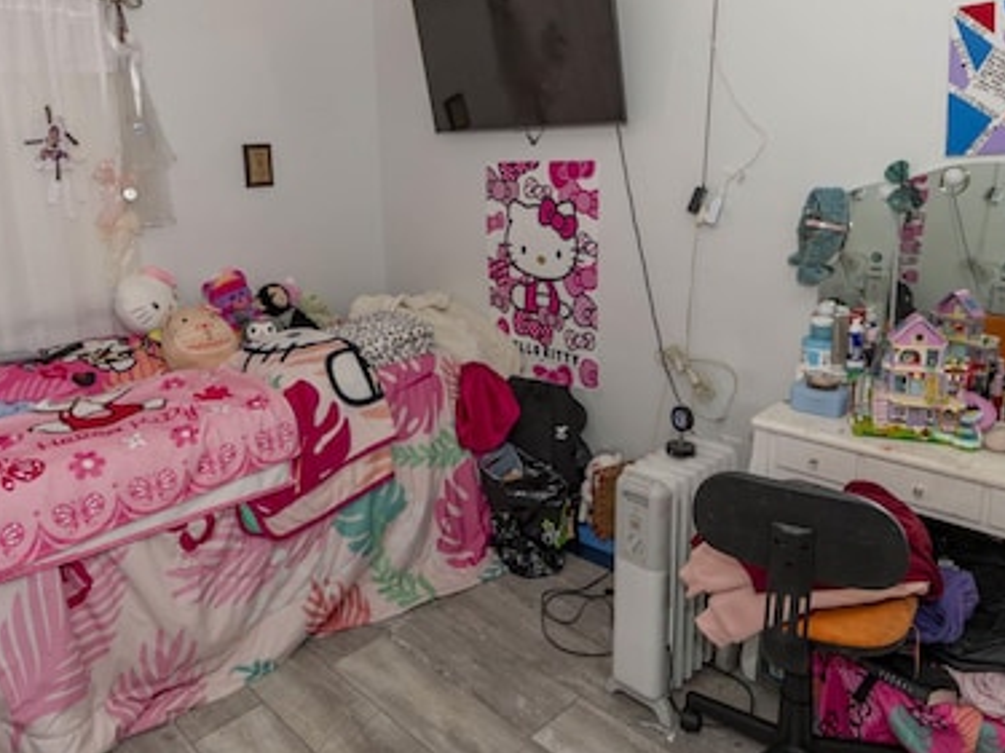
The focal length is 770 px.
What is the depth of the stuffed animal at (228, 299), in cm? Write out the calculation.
Endpoints: (216, 274), (245, 328)
Actual size ~ 23.3 cm
Size in pixels = sqrt((245 - 216)**2 + (328 - 274)**2) = 61 px
Distance = focal length * actual size / size in pixels = 770 * 23.3 / 61 = 294.1 cm
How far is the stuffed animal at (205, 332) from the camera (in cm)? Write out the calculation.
Endpoints: (159, 339), (240, 339)
Actual size ~ 27.6 cm
Size in pixels = 240 - 159 = 81 px
Distance = focal length * actual size / size in pixels = 770 * 27.6 / 81 = 262.4 cm
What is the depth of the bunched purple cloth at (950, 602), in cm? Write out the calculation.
Endpoints: (963, 568), (926, 645)
Actual size ~ 19.8 cm
Size in pixels = sqrt((963 - 926)**2 + (645 - 568)**2) = 85 px
Distance = focal length * actual size / size in pixels = 770 * 19.8 / 85 = 179.4 cm
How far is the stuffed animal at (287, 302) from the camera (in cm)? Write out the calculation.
Endpoints: (259, 288), (319, 326)
Actual size ~ 28.4 cm
Size in pixels = sqrt((319 - 259)**2 + (326 - 288)**2) = 71 px
Distance = focal length * actual size / size in pixels = 770 * 28.4 / 71 = 308.0 cm
